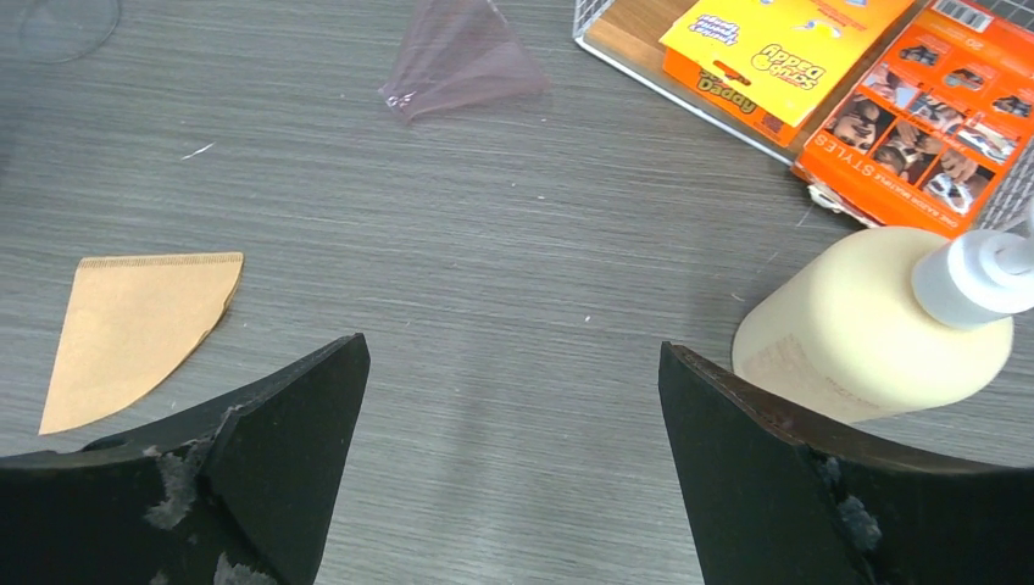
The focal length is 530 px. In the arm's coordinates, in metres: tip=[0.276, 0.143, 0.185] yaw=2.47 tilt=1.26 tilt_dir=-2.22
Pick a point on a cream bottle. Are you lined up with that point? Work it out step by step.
Cream bottle: at (877, 340)
Spot straight below the gripper: (536, 432)
Offset right in the image ≈ 0.139 m
Offset up in the image ≈ 0.018 m
Image right, in the arm's axes = (cos(yaw), sin(yaw)) = (cos(2.47), sin(2.47)) = (-0.783, 0.622)
Image up, in the arm's axes = (-sin(yaw), cos(yaw)) = (-0.622, -0.783)
Move = offset right × image right + offset up × image up = 0.139 × (-0.783, 0.622) + 0.018 × (-0.622, -0.783) = (-0.120, 0.072) m
New position = tip + move = (0.276, 0.143) + (-0.120, 0.072) = (0.156, 0.215) m
Distance to move = √((-0.120)² + 0.072²) = 0.140 m
Lined up (within 0.02 m)? 0.140 ≥ 0.02, so no
